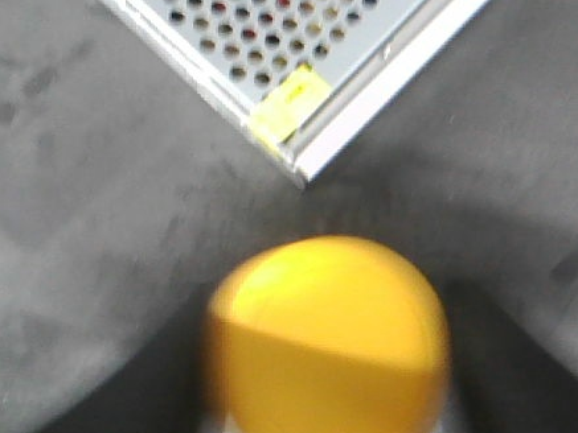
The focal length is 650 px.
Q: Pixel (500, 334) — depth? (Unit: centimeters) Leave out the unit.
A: 9.7
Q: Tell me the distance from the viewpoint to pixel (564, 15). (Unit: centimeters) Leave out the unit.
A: 19.9
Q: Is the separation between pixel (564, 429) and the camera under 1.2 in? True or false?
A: False.
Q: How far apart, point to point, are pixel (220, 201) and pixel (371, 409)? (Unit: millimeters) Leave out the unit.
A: 102
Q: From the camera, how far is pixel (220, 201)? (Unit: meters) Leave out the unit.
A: 0.199
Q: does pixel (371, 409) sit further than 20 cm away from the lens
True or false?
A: False.
